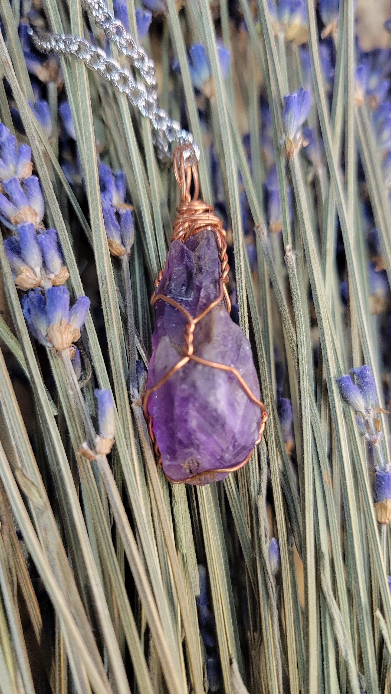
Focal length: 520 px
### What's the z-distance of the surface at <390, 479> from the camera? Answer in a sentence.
The surface at <390, 479> has a depth from the camera of 7.1 cm.

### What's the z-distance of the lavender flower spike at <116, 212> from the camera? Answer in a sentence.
The lavender flower spike at <116, 212> has a depth from the camera of 7.7 cm.

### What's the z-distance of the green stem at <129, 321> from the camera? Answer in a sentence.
The green stem at <129, 321> has a depth from the camera of 7.1 cm.

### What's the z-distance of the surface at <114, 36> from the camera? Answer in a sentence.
The surface at <114, 36> has a depth from the camera of 7.7 cm.

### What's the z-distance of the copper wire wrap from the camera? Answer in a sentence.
The copper wire wrap has a depth from the camera of 7.3 cm.

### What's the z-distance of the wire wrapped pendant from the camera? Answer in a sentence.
The wire wrapped pendant has a depth from the camera of 6.4 cm.

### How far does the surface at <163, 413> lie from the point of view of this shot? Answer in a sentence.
The camera's distance to the surface at <163, 413> comes out to 6.5 cm.

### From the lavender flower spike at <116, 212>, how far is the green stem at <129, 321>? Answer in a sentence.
A string stretched from the lavender flower spike at <116, 212> to the green stem at <129, 321> would measure 1.8 cm.

